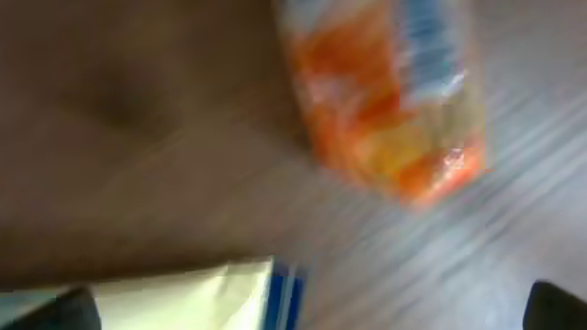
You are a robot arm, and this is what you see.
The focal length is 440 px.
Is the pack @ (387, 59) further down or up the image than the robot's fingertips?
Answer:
Up
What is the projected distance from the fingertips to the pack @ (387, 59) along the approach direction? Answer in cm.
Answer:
3.4 cm
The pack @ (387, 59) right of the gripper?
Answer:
Yes
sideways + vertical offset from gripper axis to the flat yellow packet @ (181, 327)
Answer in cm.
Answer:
Left 3.8 cm, down 3.0 cm
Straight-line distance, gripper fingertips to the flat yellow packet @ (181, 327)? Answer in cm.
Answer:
5.3 cm
